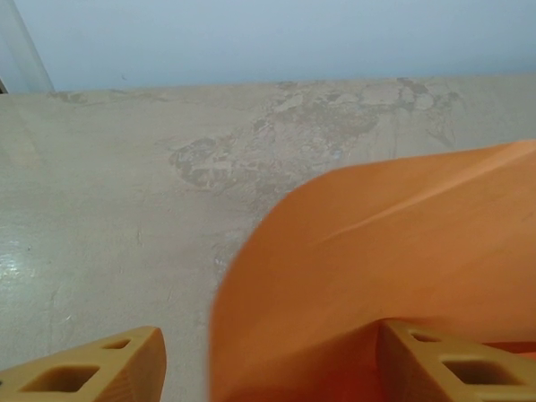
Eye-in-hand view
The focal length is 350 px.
To point straight at the orange package at (439, 242), the robot's hand shifts in its camera picture up.
The fingertips would come level with the orange package at (439, 242) after a forward move of 0.5 cm.
The horizontal offset in the image from the tool tip to the orange package at (439, 242) is 4.2 cm to the right.
